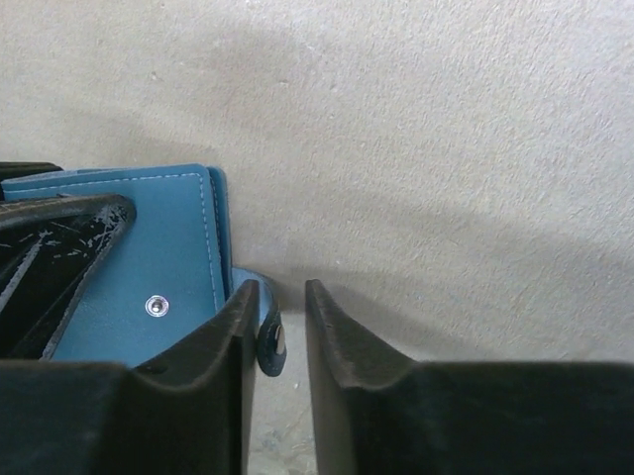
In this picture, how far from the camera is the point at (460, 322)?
about 15.3 cm

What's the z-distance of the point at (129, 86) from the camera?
about 16.1 cm

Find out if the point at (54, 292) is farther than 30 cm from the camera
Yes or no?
no

